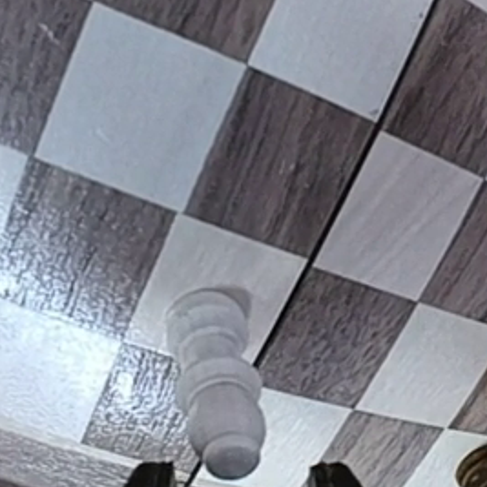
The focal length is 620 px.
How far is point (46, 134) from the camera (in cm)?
11.0
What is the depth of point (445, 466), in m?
0.148
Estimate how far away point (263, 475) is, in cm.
13.9
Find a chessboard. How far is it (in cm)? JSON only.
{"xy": [278, 17], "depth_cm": 10.9}
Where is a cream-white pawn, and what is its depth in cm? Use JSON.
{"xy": [219, 385], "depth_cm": 9.8}
